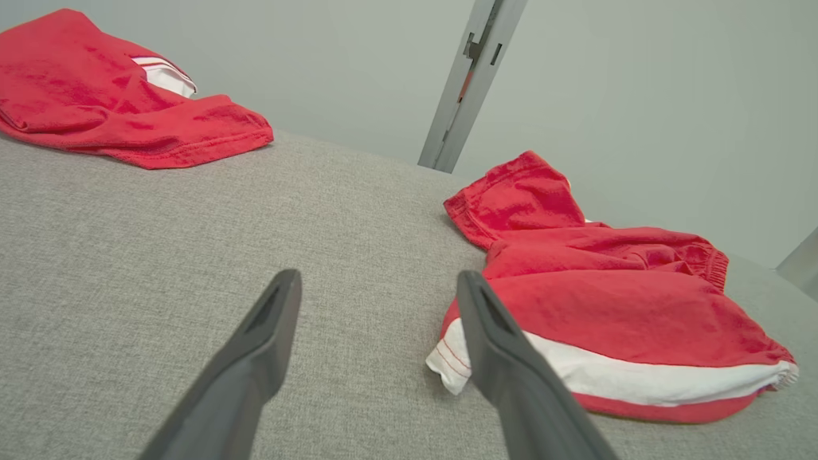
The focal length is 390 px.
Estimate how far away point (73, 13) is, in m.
0.370
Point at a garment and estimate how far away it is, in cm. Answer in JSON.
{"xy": [614, 307], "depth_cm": 25.4}
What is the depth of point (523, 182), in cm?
37.1
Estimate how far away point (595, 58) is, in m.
0.670
